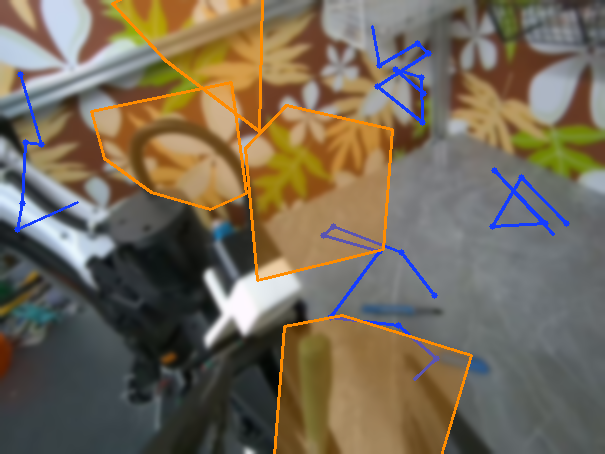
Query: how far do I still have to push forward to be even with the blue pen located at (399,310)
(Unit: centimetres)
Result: Close to 26.8 centimetres.
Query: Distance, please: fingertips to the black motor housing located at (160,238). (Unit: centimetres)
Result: 15.0 centimetres.
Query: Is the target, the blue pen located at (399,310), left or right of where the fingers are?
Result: I'm going with right.
